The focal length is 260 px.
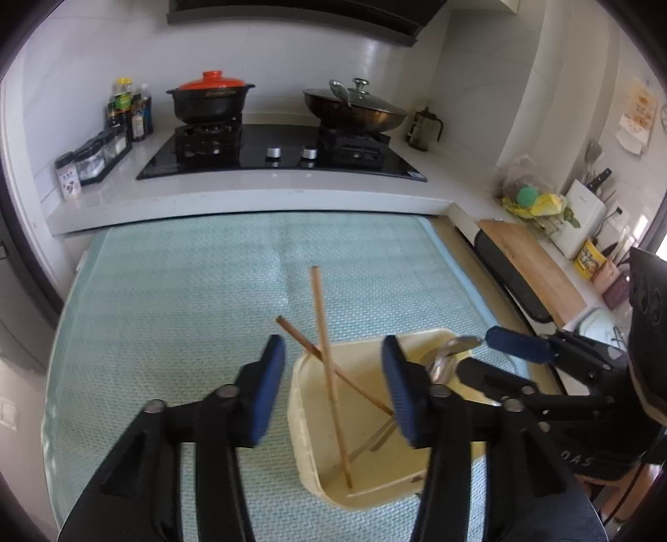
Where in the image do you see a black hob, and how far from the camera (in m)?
[275,153], 0.539 m

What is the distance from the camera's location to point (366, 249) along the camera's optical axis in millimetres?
477

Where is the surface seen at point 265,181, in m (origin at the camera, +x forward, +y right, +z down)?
(0.484, -0.132, -0.191)

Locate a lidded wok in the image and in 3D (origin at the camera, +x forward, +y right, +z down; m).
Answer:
(354, 108), at (0.535, 0.056, -0.412)

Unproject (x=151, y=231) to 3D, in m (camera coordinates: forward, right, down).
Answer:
(0.398, -0.342, -0.084)

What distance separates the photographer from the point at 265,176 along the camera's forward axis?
1.634ft

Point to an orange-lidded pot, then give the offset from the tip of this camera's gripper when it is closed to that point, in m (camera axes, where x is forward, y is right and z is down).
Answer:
(211, 99), offset (0.334, -0.290, -0.464)

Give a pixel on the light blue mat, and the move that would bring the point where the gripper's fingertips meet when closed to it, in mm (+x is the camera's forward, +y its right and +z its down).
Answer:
(186,292), offset (203, -211, -10)

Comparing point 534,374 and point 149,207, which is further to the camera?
point 149,207

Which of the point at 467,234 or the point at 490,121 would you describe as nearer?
the point at 467,234

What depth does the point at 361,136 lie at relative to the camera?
0.663 meters

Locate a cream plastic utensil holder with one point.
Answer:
[307,433]

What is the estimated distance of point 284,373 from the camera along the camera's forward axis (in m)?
0.290

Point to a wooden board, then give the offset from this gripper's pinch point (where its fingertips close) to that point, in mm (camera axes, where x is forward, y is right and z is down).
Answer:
(528, 266), offset (299, 419, -55)

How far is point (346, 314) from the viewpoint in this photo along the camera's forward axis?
367mm

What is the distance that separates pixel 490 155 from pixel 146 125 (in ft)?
3.853

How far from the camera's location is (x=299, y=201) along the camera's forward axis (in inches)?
19.57

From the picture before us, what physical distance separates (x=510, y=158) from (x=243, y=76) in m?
0.960

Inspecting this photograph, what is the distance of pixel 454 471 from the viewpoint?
4.4 centimetres

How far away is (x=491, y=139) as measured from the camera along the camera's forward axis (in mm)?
642

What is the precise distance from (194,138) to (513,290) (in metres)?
0.834

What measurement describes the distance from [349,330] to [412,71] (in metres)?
1.066

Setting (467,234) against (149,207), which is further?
(467,234)
